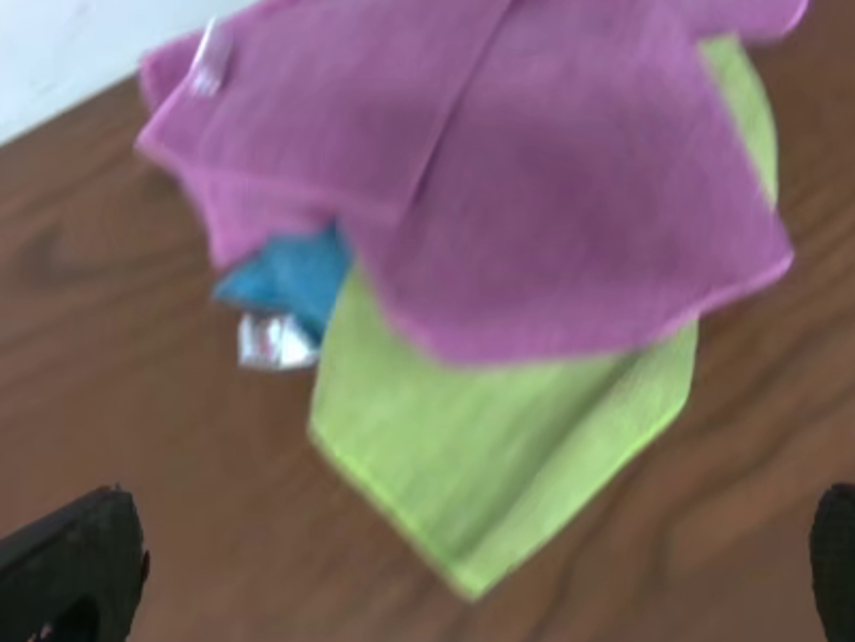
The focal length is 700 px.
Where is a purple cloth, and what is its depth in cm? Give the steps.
Location: (469, 108)
Edges: (142, 136), (738, 136)
Size in the image = 738 - 142 = 596 px
Physical size ≈ 23.9 cm
Distance from the camera = focal length · physical size / size in the image = 700 · 23.9 / 596 = 28.1 cm
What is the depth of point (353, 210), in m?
0.253
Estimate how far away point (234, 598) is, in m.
0.278
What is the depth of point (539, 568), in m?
0.269
